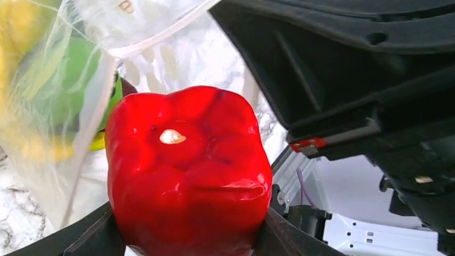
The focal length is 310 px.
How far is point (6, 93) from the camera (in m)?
0.253
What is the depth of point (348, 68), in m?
0.146
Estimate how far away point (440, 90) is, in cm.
12.8
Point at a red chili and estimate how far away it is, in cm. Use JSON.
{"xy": [190, 175], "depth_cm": 11.3}
